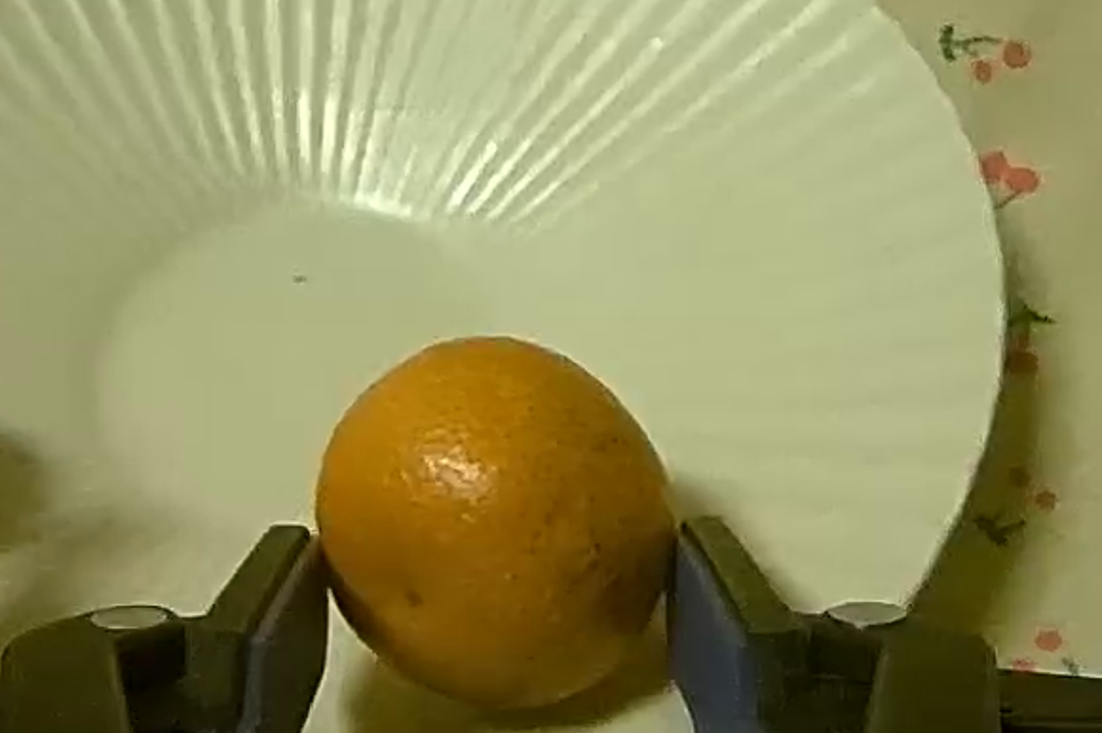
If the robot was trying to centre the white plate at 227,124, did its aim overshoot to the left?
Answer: no
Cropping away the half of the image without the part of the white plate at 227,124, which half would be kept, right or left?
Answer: left
